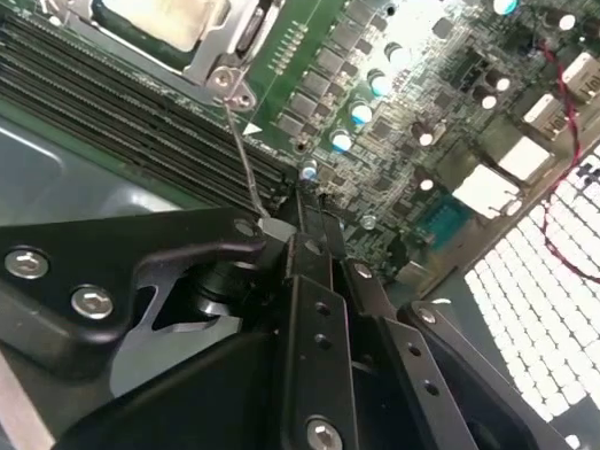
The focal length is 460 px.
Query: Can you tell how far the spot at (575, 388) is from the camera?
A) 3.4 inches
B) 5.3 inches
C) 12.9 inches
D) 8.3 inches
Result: B
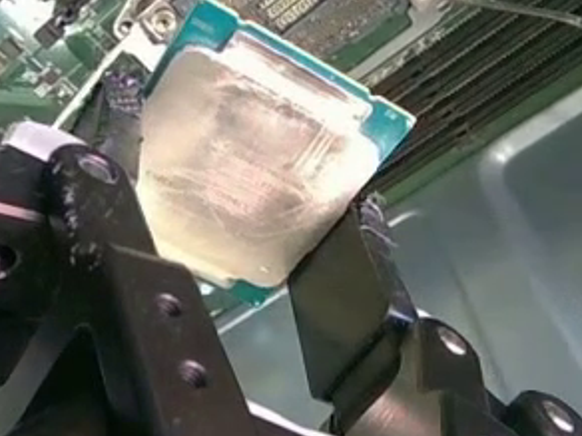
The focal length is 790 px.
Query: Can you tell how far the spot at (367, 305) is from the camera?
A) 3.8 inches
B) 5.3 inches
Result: B
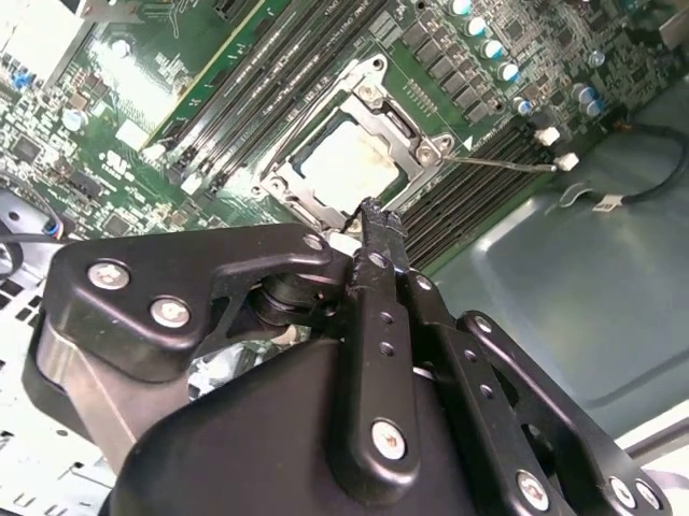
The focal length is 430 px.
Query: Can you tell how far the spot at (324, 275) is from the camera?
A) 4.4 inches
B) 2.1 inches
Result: A
